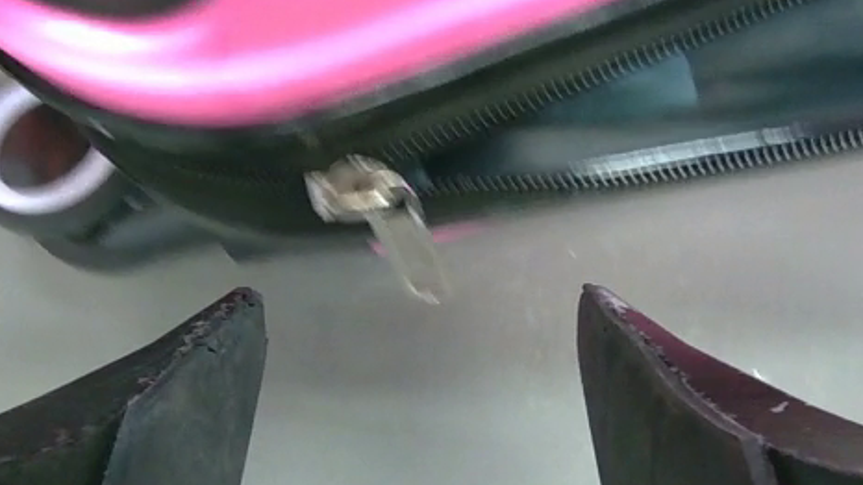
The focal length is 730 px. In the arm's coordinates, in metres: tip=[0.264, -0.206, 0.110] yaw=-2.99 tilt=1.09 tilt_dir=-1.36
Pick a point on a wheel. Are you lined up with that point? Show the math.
Wheel: pixel (36, 176)
Going straight down, the gripper lands at: (448, 330)
Error right in the image: about -0.137 m
Error up in the image: about 0.050 m
Image right, in the arm's axes = (cos(yaw), sin(yaw)) = (cos(-2.99), sin(-2.99)) = (-0.989, -0.151)
Image up, in the arm's axes = (-sin(yaw), cos(yaw)) = (0.151, -0.989)
Move = error right * image right + error up * image up = -0.137 * (-0.989, -0.151) + 0.050 * (0.151, -0.989) = (0.143, -0.029) m
New position = tip + move = (0.264, -0.206) + (0.143, -0.029) = (0.407, -0.235) m
Length of the move = sqrt(0.143^2 + (-0.029)^2) = 0.146 m
Lined up (within 0.02 m)? 0.146 >= 0.02, so no
